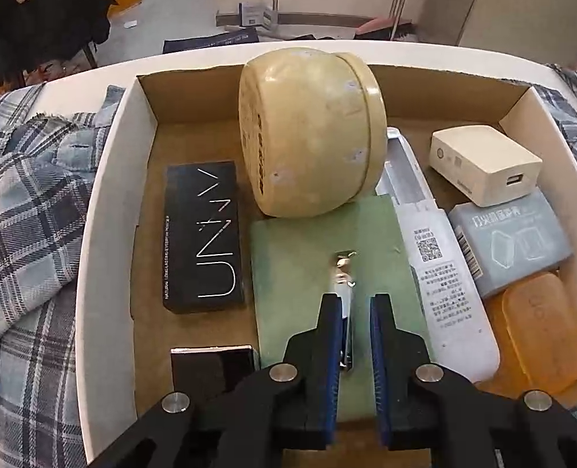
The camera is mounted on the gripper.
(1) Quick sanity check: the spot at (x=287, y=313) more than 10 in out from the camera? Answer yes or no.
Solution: No
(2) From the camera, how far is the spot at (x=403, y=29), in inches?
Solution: 52.3 in
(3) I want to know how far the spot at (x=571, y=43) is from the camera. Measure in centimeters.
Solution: 87.0 cm
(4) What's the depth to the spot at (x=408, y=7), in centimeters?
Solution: 129.1 cm
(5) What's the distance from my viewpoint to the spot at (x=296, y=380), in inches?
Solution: 3.1 in
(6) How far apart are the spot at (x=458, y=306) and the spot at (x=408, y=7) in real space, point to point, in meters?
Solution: 1.629 m
